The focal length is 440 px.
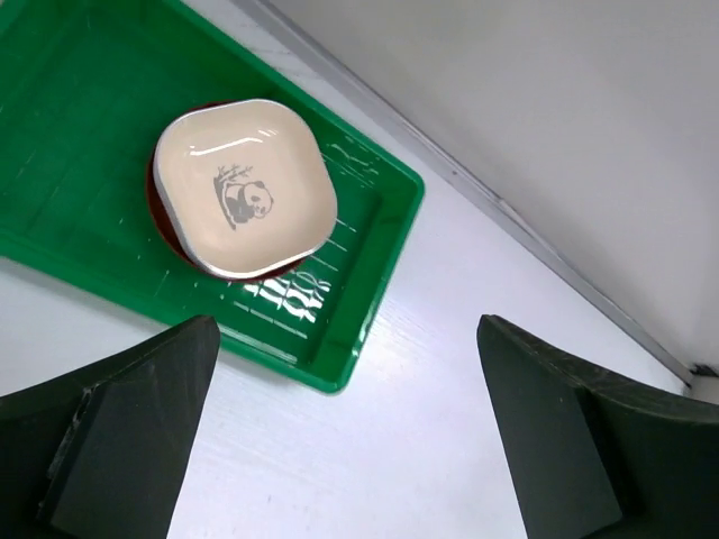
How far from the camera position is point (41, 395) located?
8.1cm

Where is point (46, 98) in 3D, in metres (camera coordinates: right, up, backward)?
(-0.263, 0.148, -0.362)

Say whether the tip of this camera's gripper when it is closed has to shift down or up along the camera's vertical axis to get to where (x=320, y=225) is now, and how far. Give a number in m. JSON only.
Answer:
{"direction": "up", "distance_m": 0.063}

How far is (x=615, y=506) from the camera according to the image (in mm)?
71

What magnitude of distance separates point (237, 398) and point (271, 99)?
29.2 cm

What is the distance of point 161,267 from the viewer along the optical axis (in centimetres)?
39.8

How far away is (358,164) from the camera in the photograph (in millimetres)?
473

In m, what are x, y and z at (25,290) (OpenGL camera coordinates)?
(-0.272, -0.012, -0.351)

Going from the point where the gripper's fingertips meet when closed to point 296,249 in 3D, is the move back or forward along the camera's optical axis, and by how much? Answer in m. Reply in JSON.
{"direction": "forward", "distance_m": 0.252}

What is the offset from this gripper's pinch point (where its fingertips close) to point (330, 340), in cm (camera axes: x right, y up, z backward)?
(-2.7, -5.1, -30.6)

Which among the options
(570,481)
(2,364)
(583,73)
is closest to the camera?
(570,481)

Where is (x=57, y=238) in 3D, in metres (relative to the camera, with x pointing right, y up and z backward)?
(-0.253, 0.031, -0.361)

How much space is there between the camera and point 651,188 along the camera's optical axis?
18.67 inches

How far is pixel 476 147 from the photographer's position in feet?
1.789

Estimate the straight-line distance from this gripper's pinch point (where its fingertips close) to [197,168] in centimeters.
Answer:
26.4

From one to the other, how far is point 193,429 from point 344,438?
37.4 centimetres

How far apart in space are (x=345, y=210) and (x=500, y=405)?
38.2 cm

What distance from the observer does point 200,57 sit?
15.93 inches

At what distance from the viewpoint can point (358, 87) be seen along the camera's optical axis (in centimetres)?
51.9

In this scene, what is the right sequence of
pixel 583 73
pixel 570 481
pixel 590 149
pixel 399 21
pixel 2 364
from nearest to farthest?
1. pixel 570 481
2. pixel 2 364
3. pixel 583 73
4. pixel 399 21
5. pixel 590 149

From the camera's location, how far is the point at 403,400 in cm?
51.8

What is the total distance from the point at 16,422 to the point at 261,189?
1.096 feet

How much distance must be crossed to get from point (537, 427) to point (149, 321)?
0.372m

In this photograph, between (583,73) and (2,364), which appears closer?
(2,364)

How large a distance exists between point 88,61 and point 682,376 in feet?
3.355

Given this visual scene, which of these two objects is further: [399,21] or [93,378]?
[399,21]
